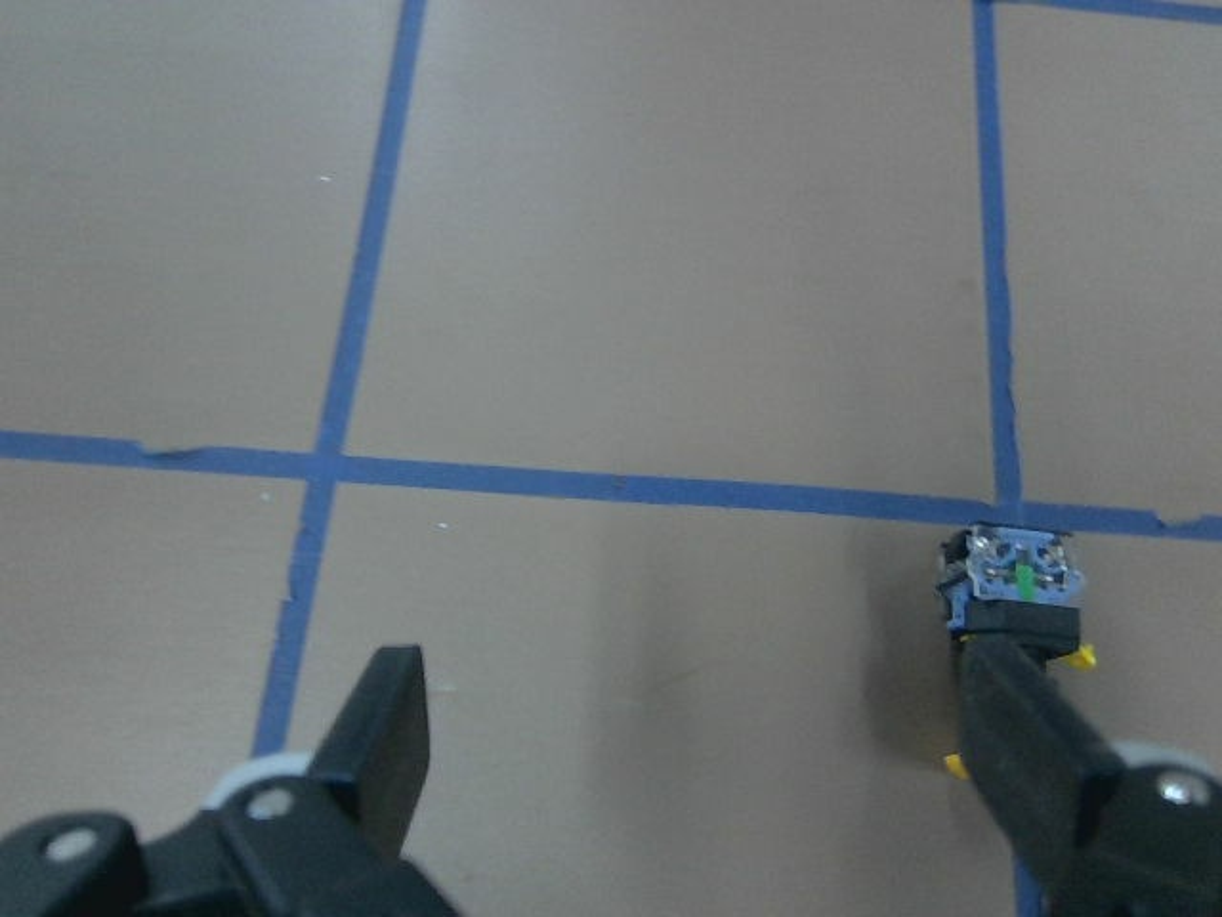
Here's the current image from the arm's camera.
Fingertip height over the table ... 13.7 cm
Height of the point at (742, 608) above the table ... 0.0 cm
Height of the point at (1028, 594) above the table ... 2.9 cm
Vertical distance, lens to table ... 29.9 cm
